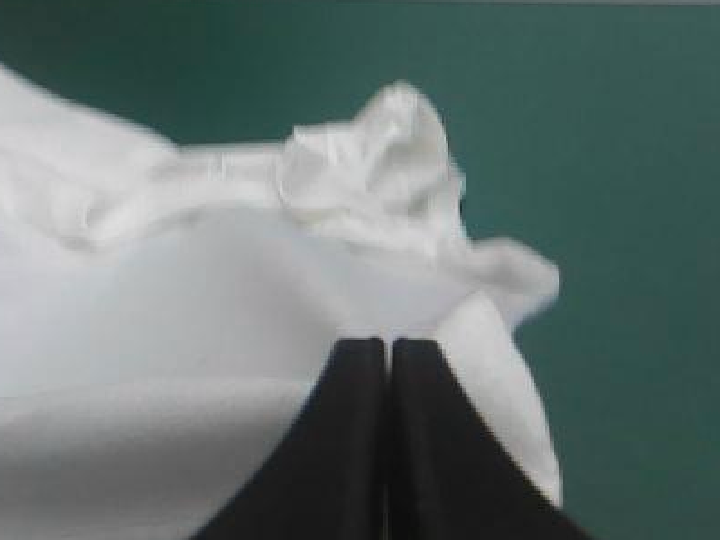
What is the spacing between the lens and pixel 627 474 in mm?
511

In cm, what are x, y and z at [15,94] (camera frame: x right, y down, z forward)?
(-24.3, -12.4, 62.7)

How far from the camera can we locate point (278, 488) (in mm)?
85

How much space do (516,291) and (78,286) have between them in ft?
0.892

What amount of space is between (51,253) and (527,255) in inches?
11.85

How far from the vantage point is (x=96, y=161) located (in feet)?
1.981

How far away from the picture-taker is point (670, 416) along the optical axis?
20.62 inches

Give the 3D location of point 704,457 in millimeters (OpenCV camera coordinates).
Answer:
(192, 103, 511)

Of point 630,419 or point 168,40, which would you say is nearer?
point 630,419

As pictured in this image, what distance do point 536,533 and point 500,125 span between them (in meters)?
0.579

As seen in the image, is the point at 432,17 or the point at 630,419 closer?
the point at 630,419

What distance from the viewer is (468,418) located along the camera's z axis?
0.096 metres

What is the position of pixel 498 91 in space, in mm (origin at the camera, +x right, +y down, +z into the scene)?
(104, -133, 652)

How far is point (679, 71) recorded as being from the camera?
0.650 m

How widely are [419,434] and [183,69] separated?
624 mm

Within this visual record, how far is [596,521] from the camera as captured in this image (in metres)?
0.497

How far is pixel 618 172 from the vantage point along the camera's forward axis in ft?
1.998

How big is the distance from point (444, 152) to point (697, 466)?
0.246 meters

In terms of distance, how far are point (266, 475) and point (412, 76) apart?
603 mm

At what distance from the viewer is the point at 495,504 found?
82 mm
